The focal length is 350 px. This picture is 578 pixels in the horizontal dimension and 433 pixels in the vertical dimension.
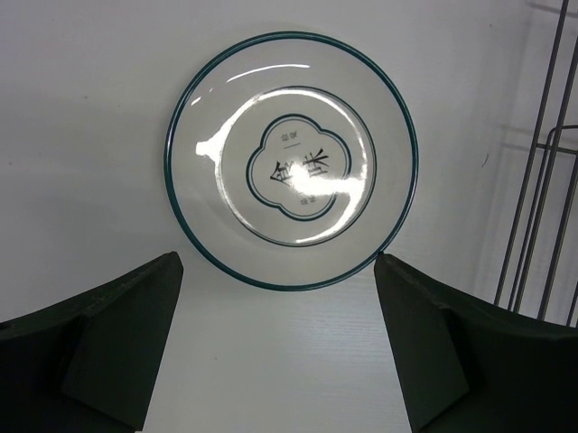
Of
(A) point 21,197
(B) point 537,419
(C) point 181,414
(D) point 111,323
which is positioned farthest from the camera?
(C) point 181,414

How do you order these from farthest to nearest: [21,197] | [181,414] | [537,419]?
[181,414] > [21,197] > [537,419]

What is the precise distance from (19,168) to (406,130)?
10.84 inches

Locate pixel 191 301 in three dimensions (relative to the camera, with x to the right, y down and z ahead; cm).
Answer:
(-7.6, 6.4, 26.6)

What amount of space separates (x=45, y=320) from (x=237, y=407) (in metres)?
0.242

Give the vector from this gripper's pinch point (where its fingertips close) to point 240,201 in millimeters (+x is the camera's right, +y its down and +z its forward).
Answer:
(-31, -30, 111)

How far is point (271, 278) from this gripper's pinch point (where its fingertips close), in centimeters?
12.6

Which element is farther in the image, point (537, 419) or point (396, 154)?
point (396, 154)

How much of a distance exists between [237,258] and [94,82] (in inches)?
6.11

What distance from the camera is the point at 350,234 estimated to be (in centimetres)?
27.5

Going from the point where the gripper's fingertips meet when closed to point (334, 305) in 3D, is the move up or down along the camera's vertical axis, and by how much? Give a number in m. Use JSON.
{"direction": "down", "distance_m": 0.052}

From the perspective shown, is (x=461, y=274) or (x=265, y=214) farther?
(x=461, y=274)

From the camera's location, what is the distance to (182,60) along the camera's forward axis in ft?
0.794

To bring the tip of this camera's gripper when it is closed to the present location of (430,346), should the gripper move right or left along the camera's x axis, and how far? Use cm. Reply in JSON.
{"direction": "right", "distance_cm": 4.3}

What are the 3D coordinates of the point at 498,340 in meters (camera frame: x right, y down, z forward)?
(0.036, 0.022, 0.061)

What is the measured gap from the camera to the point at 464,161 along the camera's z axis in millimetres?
282

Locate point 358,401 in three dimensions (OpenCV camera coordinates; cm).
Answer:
(5.6, 15.7, 29.8)

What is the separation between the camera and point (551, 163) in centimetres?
25.8

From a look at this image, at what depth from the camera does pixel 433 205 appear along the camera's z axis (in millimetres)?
283

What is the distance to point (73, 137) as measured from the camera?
0.239 metres

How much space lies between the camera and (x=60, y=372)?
0.238 ft

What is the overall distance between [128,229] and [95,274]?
0.041 metres

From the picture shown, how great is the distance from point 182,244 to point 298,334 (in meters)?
0.115

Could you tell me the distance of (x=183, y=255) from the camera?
10.23 inches

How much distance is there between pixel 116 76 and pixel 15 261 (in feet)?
0.478

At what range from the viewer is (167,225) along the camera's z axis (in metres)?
0.255

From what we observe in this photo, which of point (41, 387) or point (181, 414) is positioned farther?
point (181, 414)
